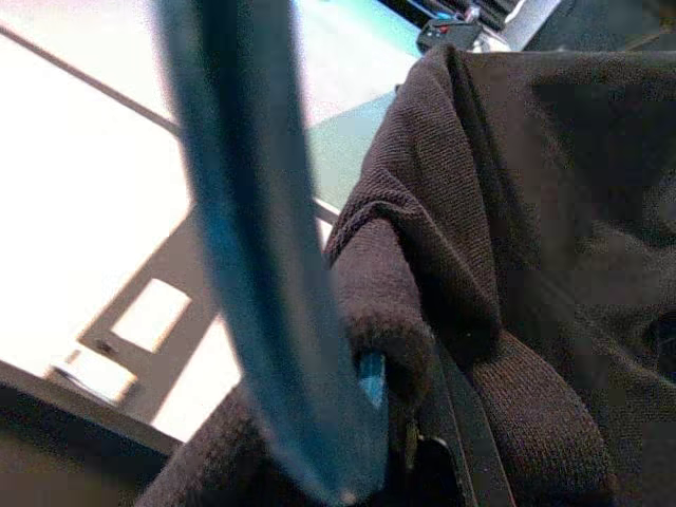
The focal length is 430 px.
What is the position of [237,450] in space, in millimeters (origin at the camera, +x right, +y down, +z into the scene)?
(-14, 27, 56)

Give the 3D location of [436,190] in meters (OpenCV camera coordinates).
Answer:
(0.023, -0.013, 0.102)

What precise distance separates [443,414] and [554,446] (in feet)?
0.085

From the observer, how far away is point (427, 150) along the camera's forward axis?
0.106m

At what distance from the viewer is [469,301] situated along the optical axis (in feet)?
0.303

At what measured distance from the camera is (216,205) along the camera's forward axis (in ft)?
0.147

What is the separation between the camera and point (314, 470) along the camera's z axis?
0.186ft

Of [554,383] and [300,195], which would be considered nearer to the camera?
[300,195]

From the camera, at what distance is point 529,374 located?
91mm

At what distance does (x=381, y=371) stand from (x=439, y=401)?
14mm

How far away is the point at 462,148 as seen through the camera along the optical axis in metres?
0.110

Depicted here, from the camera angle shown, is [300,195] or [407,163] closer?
[300,195]

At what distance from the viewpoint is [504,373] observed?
0.095 metres

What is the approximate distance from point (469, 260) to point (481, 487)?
51mm

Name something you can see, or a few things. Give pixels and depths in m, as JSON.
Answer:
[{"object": "translucent blue strip", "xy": [264, 264], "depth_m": 0.049}]

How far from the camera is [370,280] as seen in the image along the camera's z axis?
0.219 ft
